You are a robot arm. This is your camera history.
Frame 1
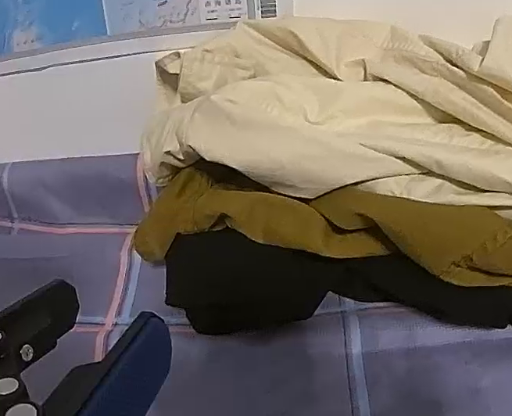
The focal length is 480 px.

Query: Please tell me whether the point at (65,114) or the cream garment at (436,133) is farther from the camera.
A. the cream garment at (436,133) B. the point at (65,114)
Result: B.
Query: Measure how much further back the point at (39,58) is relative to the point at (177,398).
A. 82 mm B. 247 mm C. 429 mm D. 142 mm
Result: D.
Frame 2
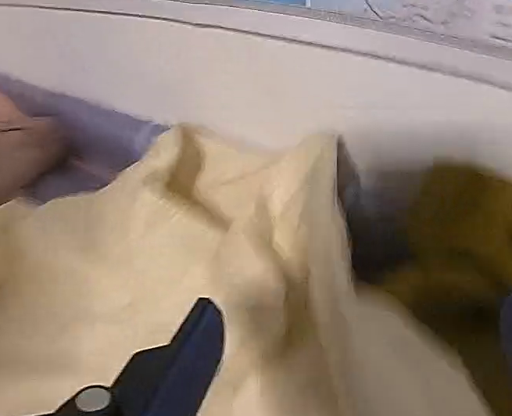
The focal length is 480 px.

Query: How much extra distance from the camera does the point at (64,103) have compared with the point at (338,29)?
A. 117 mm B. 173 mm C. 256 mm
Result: B.
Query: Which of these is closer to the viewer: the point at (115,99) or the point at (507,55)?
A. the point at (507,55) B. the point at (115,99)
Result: A.
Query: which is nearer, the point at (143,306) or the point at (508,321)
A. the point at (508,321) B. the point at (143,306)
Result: A.
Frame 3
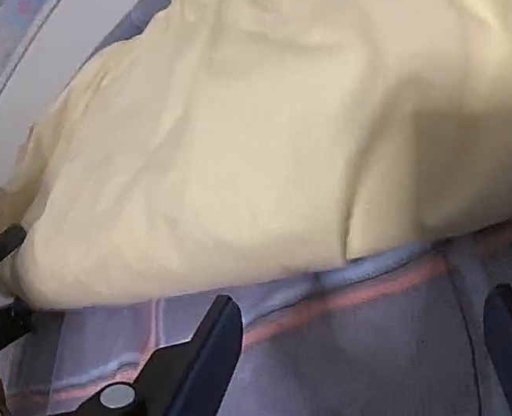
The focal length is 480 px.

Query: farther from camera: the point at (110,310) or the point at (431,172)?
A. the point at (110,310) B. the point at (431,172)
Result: A.
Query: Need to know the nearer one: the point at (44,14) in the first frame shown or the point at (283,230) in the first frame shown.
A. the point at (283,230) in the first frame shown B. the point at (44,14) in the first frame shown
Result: A.
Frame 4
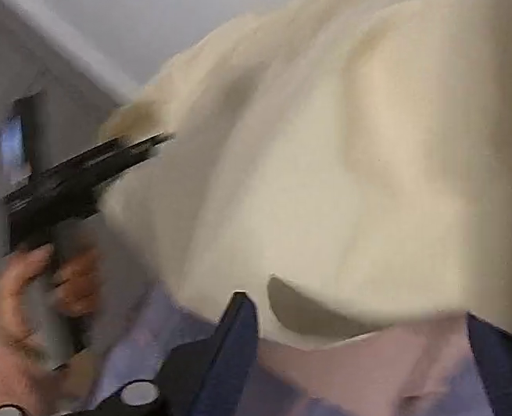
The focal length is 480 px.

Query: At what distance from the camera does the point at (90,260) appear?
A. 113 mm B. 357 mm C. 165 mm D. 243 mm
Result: B.
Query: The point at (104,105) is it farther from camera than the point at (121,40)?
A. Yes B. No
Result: A.
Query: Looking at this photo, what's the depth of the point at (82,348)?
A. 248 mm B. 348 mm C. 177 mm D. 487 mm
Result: B.
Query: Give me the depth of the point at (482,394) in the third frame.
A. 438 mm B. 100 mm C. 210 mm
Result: B.
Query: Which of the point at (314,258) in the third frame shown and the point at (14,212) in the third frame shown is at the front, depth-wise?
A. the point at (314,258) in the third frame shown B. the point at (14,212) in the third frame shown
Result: A.
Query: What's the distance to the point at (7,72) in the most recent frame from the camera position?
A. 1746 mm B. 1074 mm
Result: B.
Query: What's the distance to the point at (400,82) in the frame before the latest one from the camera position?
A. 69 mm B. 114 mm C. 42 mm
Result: B.
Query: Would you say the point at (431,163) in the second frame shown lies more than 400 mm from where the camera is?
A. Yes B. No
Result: B.
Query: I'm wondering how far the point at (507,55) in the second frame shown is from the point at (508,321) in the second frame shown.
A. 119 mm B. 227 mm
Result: A.
